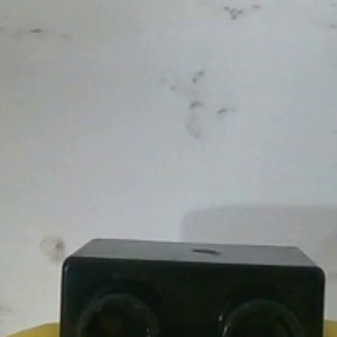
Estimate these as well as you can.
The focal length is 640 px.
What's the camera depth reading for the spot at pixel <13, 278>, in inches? 4.8 in
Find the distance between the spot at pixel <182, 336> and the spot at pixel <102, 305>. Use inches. 0.4 in
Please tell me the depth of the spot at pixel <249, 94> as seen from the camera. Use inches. 4.8 in
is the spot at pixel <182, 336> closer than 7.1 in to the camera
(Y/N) Y
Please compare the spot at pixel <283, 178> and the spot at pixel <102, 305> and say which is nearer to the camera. The spot at pixel <102, 305>
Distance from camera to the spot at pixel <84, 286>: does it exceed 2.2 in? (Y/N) Y
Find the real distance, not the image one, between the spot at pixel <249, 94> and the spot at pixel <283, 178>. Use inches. 0.7 in
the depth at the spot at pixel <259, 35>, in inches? 4.8 in
